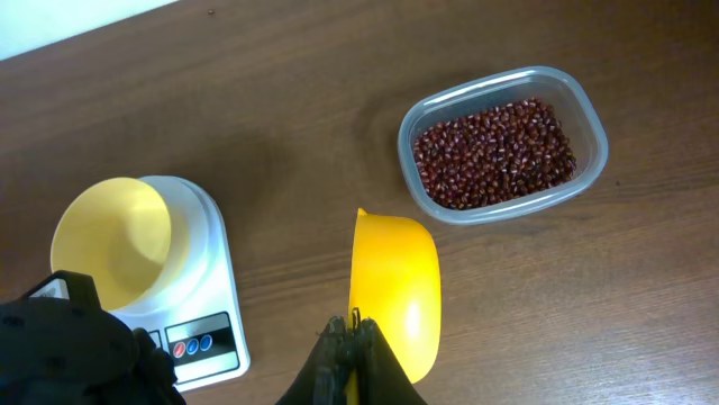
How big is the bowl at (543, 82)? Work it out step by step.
Real size ≈ 16.3 cm
Edge pixels: (404, 179), (595, 115)
Apparent size = sqrt((595 - 404)^2 + (179 - 115)^2) = 201 px
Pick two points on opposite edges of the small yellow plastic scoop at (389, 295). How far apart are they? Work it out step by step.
Real size ≈ 2.8 cm
Edge pixels: (349, 293), (440, 299)
Apparent size = sqrt((440 - 349)^2 + (299 - 293)^2) = 91 px
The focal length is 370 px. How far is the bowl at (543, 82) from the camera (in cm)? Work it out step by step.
Distance = focal length * real size / apparent size = 370 * 16.3 / 201 = 30.0 cm
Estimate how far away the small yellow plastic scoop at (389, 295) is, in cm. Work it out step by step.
Distance = focal length * real size / apparent size = 370 * 2.8 / 91 = 11.4 cm
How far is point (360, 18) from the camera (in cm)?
44.4
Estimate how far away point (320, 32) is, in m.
0.448
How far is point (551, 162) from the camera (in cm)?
32.1
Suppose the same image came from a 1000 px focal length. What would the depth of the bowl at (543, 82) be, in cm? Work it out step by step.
Distance = focal length * real size / apparent size = 1000 * 16.3 / 201 = 81.1 cm
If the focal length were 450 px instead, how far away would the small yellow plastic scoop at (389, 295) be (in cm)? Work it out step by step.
Distance = focal length * real size / apparent size = 450 * 2.8 / 91 = 13.8 cm
